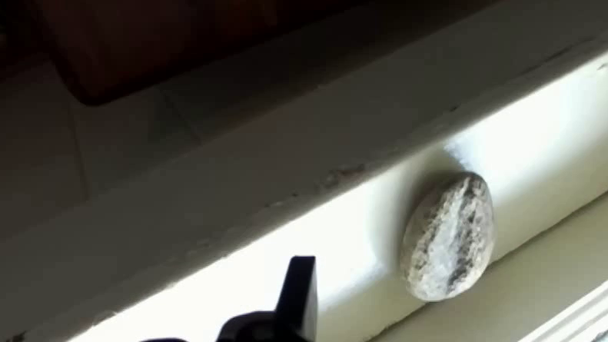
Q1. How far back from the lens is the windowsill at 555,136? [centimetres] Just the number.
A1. 25.6

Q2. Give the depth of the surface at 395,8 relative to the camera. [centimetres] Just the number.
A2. 51.0

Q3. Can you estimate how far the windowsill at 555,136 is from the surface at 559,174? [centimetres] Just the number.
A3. 2.4

